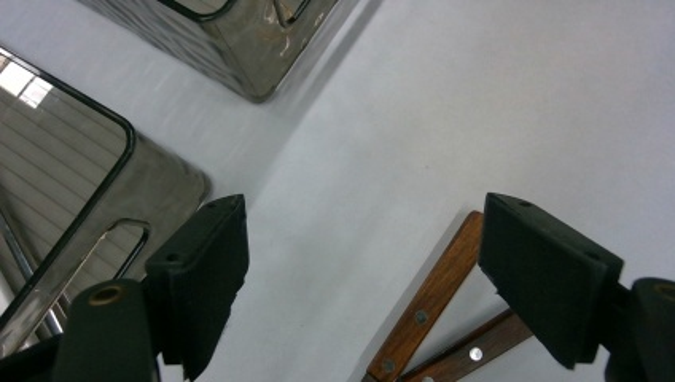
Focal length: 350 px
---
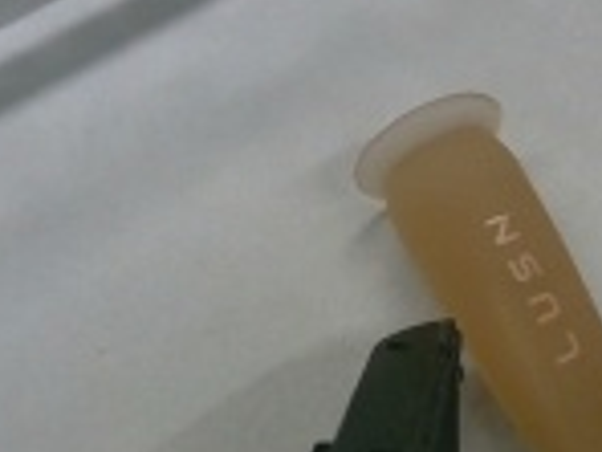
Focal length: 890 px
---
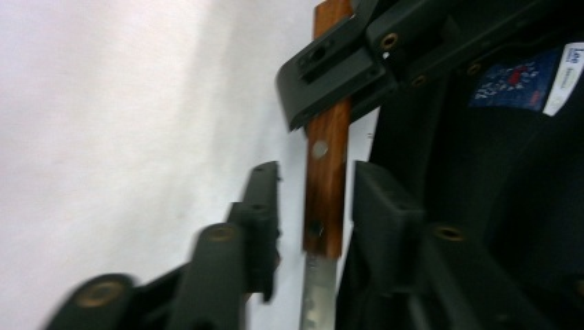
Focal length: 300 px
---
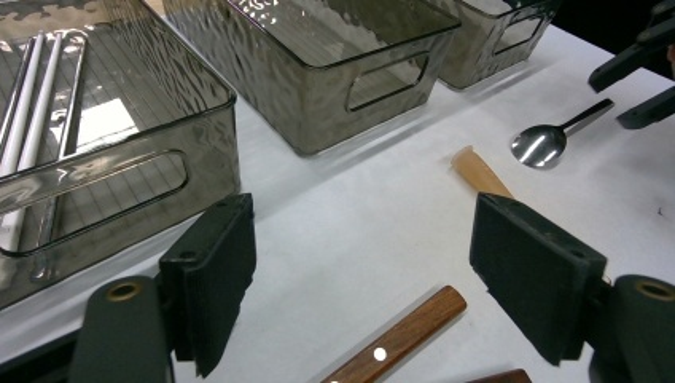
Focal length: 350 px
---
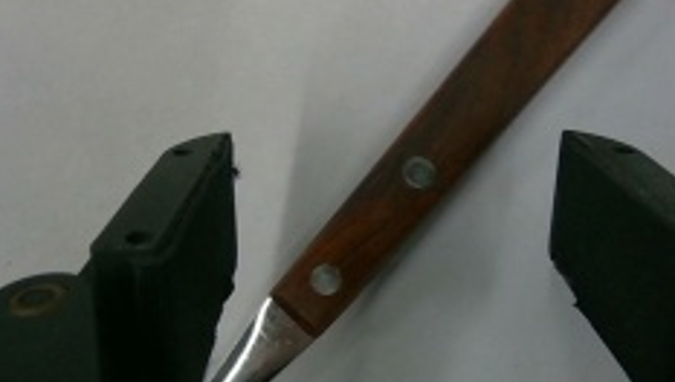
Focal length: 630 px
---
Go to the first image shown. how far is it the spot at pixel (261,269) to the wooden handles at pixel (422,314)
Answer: roughly 3 inches
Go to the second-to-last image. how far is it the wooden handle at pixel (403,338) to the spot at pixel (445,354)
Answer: roughly 1 inch
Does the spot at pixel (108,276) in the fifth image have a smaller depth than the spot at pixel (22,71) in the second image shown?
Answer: yes
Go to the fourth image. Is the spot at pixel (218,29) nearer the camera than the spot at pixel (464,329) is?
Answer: no
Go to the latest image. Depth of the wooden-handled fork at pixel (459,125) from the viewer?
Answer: roughly 5 inches
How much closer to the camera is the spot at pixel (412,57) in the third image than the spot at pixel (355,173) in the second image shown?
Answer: 1 inch
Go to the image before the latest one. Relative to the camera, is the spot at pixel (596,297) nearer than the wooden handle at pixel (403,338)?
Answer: yes
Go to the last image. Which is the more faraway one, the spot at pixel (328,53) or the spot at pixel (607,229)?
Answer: the spot at pixel (328,53)
